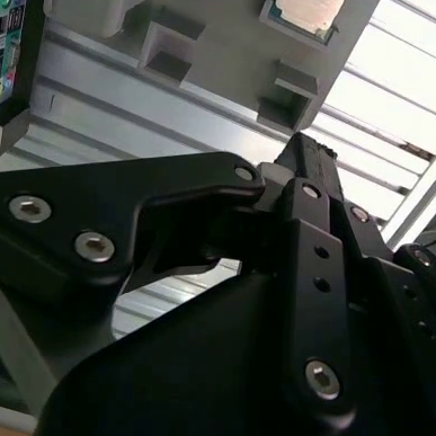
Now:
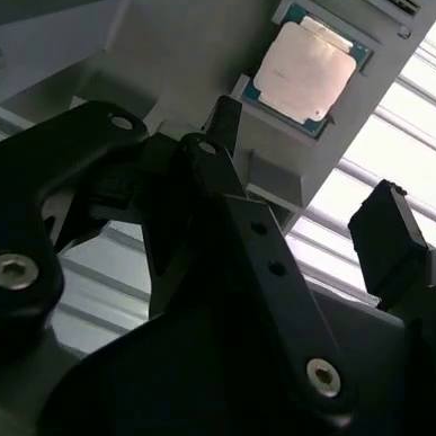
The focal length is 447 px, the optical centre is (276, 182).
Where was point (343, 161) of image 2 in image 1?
[347, 65]
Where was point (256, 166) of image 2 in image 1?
[281, 69]
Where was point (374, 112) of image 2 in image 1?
[369, 22]
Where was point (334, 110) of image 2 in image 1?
[337, 21]
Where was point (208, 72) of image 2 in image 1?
[242, 0]
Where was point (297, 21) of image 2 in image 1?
out of view
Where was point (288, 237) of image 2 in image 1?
[311, 130]
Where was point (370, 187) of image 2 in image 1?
[371, 85]
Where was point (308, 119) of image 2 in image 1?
[318, 29]
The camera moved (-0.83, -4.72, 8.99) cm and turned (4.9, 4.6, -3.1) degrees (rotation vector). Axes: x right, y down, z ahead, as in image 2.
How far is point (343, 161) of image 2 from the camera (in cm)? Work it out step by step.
In image 1: (347, 65)
Lens distortion: small
Without the rotation = (347, 65) rotated by (-4.9, -4.6, 3.1) degrees = (315, 109)
Disparity in y = 109 − 161 = -52 px
Pixels from centre = 109 − 182 = -73 px
Depth = (focal length × move down − pixels from centre × move ahead) ÷ disparity = (447 × (-4.72) − (-73) × 8.99) ÷ (-52) = (-2109.84 − (-656.27)) ÷ (-52) = -1453.57 ÷ (-52) = 28.0 cm
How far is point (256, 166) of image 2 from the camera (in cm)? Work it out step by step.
In image 1: (281, 69)
Lens distortion: small
Without the rotation = (281, 69) rotated by (-4.9, -4.6, 3.1) degrees = (250, 108)
Disparity in y = 108 − 166 = -58 px
Pixels from centre = 108 − 182 = -74 px
Depth = (focal length × move down − pixels from centre × move ahead) ÷ disparity = (447 × (-4.72) − (-74) × 8.99) ÷ (-58) = (-2109.84 − (-665.26)) ÷ (-58) = -1444.58 ÷ (-58) = 24.9 cm
